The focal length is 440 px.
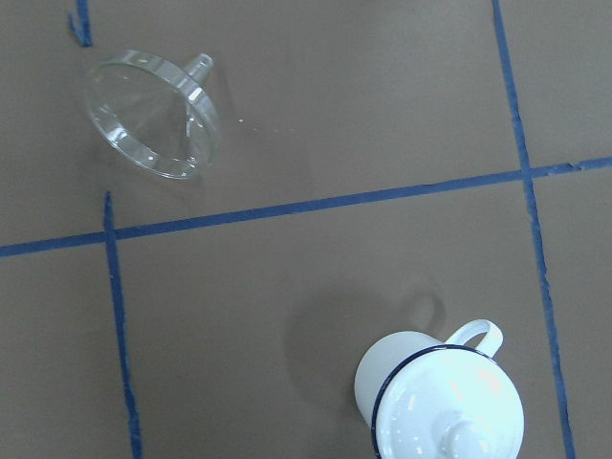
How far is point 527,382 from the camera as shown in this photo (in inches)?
16.78

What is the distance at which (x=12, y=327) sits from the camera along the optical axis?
38.2 centimetres

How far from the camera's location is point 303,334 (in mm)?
408

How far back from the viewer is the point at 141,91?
40.3 centimetres

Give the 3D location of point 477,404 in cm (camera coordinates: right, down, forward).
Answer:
(11.7, 11.8, 30.4)

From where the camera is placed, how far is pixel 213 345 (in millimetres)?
399

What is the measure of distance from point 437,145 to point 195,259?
25.2cm

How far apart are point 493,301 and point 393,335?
10.4 centimetres

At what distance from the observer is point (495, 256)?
429 mm

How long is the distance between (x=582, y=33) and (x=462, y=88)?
14.4 cm

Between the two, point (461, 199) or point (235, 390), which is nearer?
point (235, 390)

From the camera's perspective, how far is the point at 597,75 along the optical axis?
1.473 ft

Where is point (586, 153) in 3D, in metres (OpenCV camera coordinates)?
(0.280, -0.079, 0.443)

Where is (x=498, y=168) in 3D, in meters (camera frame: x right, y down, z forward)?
(0.187, -0.062, 0.434)

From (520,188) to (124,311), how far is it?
38.9 cm

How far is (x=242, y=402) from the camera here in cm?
39.9

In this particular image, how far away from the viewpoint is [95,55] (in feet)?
1.317

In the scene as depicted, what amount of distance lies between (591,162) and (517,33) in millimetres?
148

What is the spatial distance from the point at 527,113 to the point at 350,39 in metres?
0.189

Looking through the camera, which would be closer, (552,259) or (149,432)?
(149,432)
